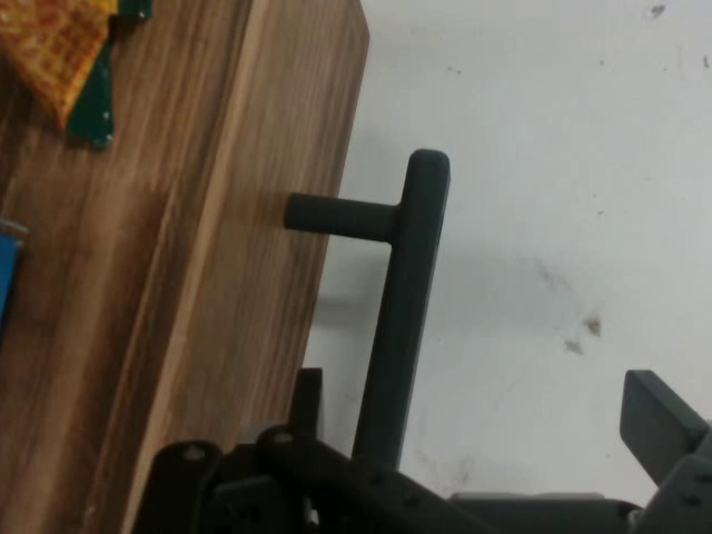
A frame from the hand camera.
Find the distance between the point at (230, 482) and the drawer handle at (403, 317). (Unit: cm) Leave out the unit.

11.4

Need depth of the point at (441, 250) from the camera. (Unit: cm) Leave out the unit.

30.1

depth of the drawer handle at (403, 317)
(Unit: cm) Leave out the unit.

22.5

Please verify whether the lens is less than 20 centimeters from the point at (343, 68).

no

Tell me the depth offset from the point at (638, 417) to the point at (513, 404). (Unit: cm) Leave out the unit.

11.8

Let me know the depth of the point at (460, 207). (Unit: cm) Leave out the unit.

30.4

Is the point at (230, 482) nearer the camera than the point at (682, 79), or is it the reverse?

point at (230, 482)

